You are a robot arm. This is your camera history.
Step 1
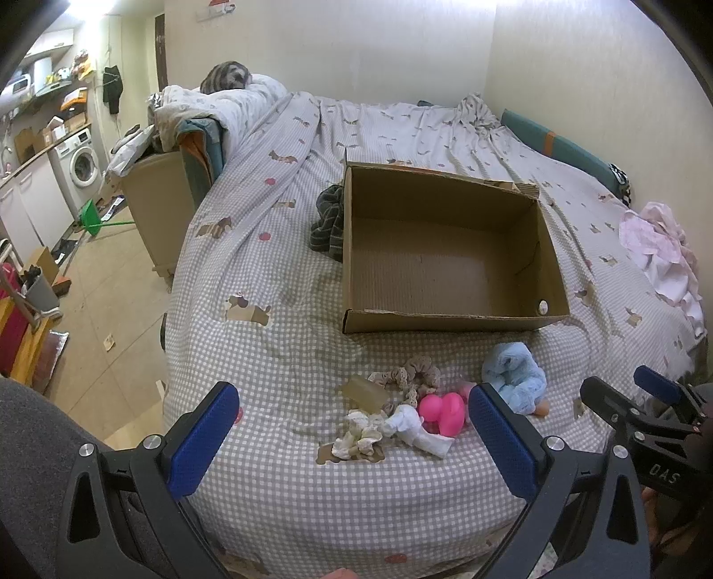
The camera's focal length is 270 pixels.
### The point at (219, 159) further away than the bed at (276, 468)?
yes

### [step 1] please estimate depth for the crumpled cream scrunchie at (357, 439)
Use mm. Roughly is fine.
I'd say 231 mm.

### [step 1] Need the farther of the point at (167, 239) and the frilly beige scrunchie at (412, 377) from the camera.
The more distant is the point at (167, 239).

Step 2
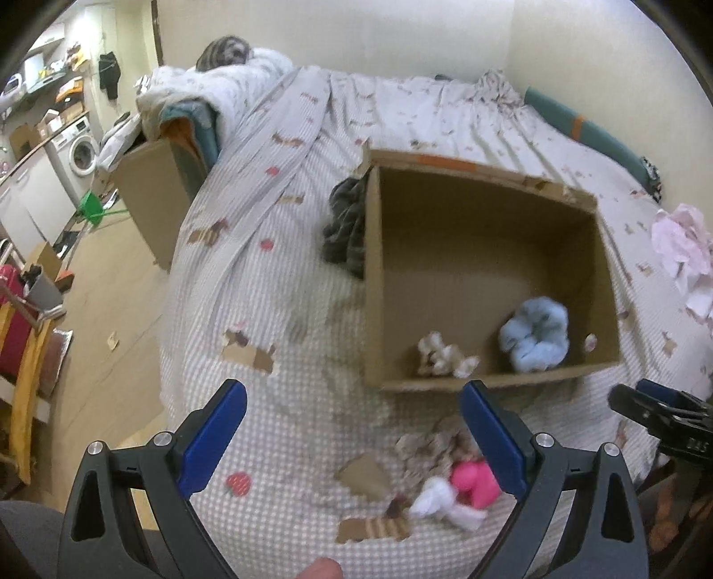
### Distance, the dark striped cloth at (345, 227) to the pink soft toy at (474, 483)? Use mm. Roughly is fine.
Somewhere around 307 mm.

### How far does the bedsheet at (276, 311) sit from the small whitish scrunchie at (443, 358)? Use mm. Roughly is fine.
Estimated: 185 mm.

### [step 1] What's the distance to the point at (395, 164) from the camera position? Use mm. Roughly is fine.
684 mm, roughly.

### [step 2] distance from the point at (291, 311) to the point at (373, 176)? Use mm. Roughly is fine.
I'd say 171 mm.

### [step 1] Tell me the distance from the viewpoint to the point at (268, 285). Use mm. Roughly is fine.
369 mm, roughly.

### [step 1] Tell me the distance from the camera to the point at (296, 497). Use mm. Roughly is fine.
It's about 188 mm away.

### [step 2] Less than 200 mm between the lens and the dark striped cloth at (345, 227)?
no

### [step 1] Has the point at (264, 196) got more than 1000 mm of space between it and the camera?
no

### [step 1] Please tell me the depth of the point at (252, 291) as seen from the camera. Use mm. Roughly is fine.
That's 350 mm.

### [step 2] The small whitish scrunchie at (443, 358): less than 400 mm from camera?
yes

